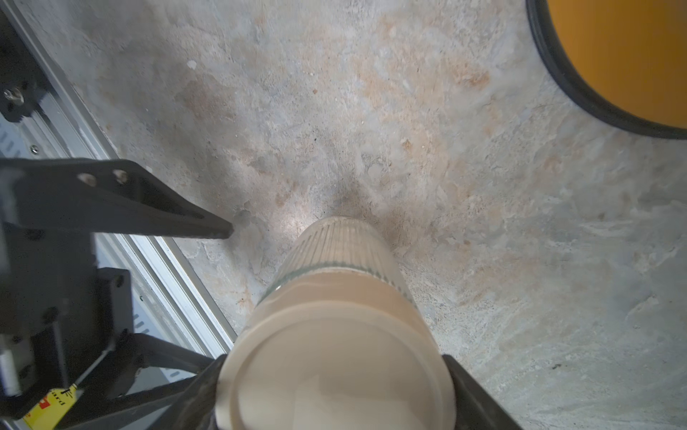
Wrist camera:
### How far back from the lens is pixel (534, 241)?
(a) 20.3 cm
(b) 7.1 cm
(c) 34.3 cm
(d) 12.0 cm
a

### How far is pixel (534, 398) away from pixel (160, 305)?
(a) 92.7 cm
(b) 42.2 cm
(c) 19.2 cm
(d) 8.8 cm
b

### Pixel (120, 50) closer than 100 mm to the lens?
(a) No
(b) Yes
a

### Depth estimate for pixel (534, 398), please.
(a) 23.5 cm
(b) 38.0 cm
a

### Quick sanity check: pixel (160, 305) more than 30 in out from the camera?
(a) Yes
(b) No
b

